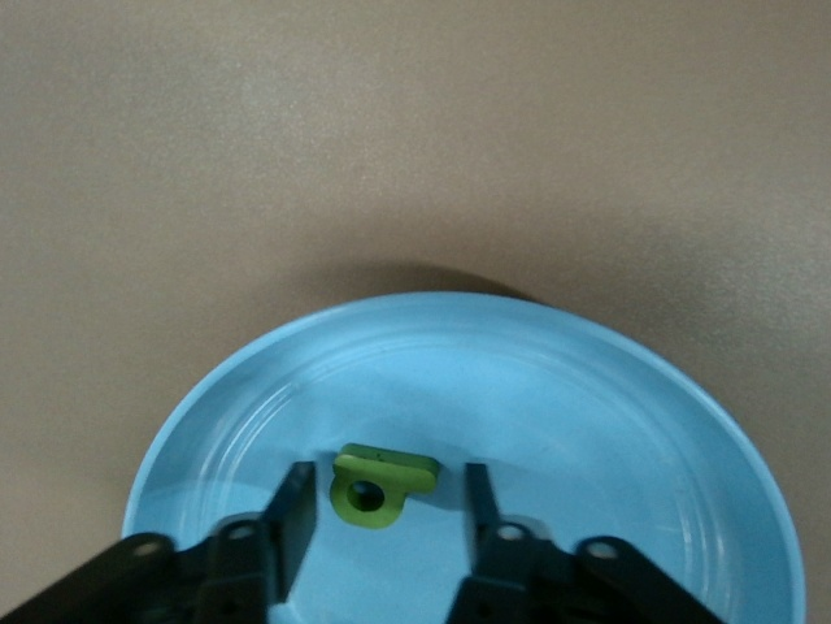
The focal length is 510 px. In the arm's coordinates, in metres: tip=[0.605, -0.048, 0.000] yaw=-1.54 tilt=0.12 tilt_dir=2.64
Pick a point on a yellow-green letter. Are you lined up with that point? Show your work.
Yellow-green letter: at (379, 484)
Where the gripper would land: (388, 508)
Offset right in the picture ≈ -0.002 m
Offset up in the picture ≈ 0.012 m
Picture right, in the arm's axes = (cos(yaw), sin(yaw)) = (cos(-1.54), sin(-1.54)) = (0.031, -1.000)
Picture up, in the arm's axes = (-sin(yaw), cos(yaw)) = (1.000, 0.031)
Move = offset right * picture right + offset up * picture up = -0.002 * (0.031, -1.000) + 0.012 * (1.000, 0.031) = (0.012, 0.002) m
Target = tip + move = (0.605, -0.048) + (0.012, 0.002) = (0.617, -0.046) m
Distance to move = sqrt(0.012^2 + 0.002^2) = 0.012 m
Lined up (within 0.02 m)? 0.012 < 0.02, so yes
